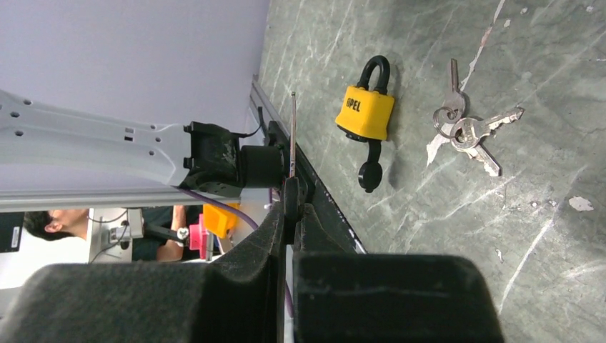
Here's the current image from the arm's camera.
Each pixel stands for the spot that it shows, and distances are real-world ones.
As the crow flies, the spot at x=380, y=51 to the spot at x=484, y=114 is 0.119 meters.
Along the camera's viewing axis, the spot at x=81, y=283 is 0.032 meters out.
Of the spot at x=537, y=58 and the spot at x=225, y=39, the one in front from the camera's view is the spot at x=537, y=58.
The distance from the camera to the spot at x=394, y=157 is 0.244 meters.
